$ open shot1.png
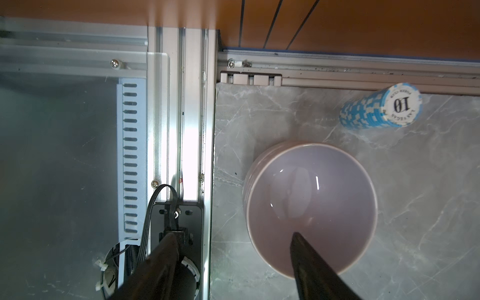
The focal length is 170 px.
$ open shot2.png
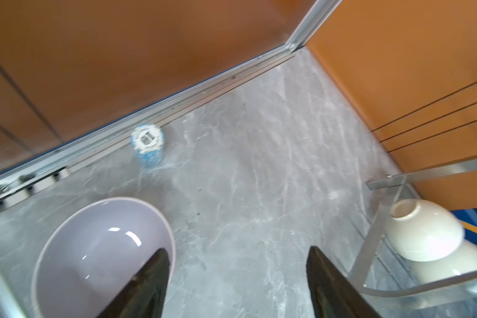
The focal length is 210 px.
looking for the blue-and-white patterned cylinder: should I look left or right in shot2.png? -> left
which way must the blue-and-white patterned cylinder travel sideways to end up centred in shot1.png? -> left
